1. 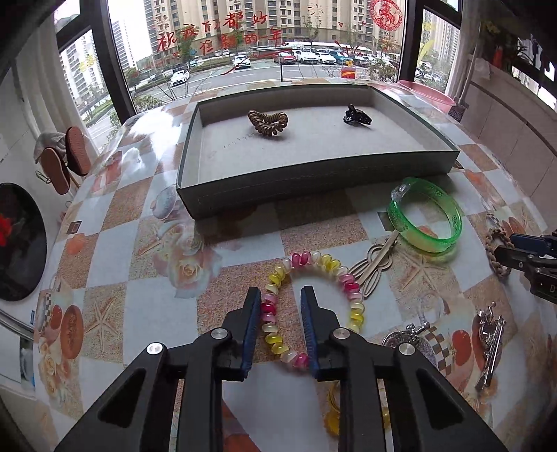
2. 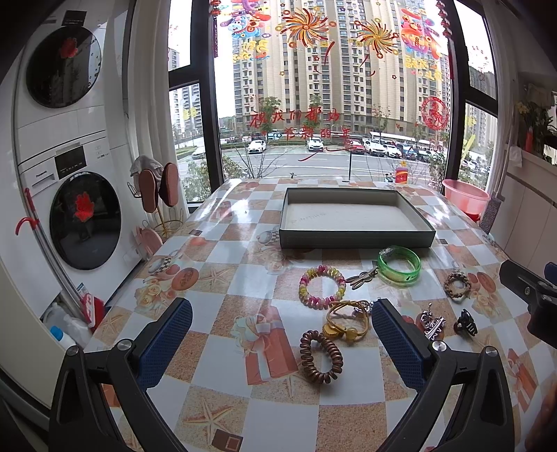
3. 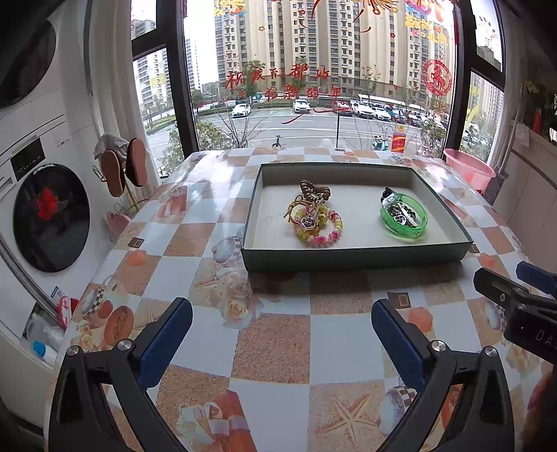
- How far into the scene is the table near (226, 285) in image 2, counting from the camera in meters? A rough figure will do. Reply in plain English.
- Looks like 0.29 m.
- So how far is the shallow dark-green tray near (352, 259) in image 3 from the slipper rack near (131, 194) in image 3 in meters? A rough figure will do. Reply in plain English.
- Straight line: 1.27 m.
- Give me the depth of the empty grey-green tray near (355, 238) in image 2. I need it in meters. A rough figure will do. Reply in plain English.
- It's about 0.34 m away.
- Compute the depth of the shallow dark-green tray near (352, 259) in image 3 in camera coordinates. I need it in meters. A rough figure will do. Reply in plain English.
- The depth is 0.21 m.
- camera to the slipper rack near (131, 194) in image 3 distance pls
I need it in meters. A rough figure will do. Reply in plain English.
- 1.02 m from the camera.
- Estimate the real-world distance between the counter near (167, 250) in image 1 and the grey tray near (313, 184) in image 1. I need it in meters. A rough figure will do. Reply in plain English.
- About 0.13 m apart.
